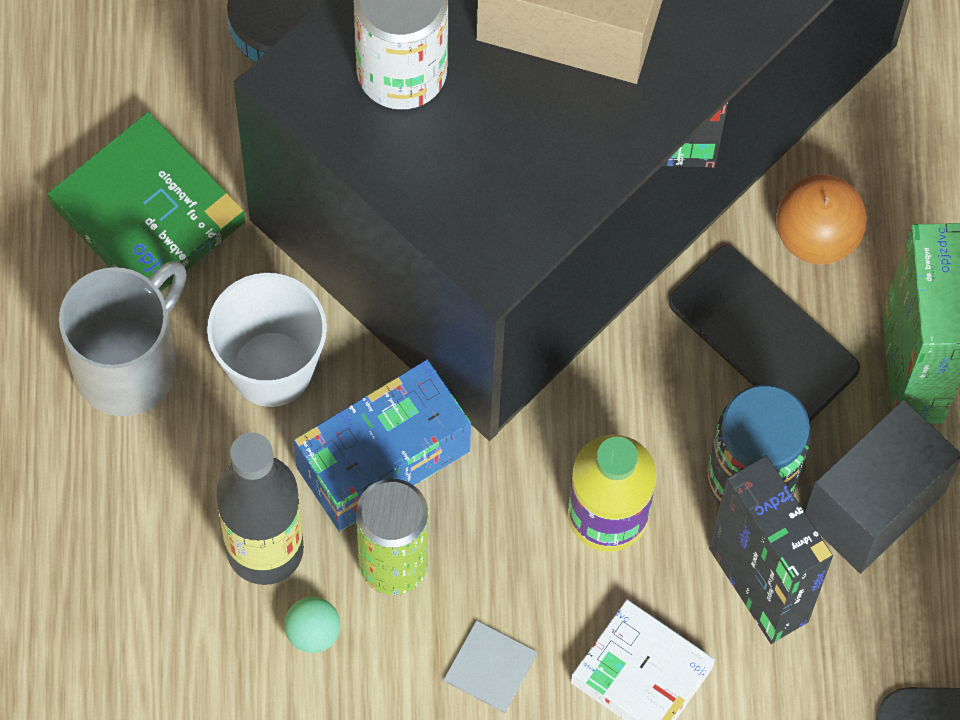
the ball at [312, 625] camera distance	2.7 meters
Distance (the surface at [30, 348], the surface at [759, 524])	0.6 meters
lens-to-box at [882, 486] distance	2.7 meters
the surface at [759, 524] z distance from camera	2.6 meters
est. distance the ball at [312, 625] to the box at [882, 486]	0.4 meters
